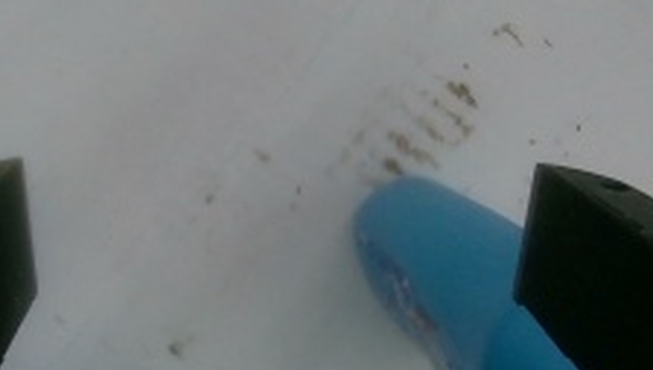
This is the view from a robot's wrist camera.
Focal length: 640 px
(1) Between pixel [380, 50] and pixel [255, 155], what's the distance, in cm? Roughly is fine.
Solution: Measured point to point, pixel [380, 50] and pixel [255, 155] are 7 centimetres apart.
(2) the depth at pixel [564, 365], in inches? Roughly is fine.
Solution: Pixel [564, 365] is at a depth of 6 inches.
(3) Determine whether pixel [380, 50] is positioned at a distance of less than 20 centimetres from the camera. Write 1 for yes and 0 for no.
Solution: 0
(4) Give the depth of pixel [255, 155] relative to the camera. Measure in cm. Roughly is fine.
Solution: Pixel [255, 155] sits 29 centimetres from the camera.
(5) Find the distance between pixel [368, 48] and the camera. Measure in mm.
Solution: The range from the camera to pixel [368, 48] is 292 millimetres.
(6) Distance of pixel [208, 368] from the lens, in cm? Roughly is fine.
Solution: In camera coordinates, pixel [208, 368] has a depth of 30 centimetres.
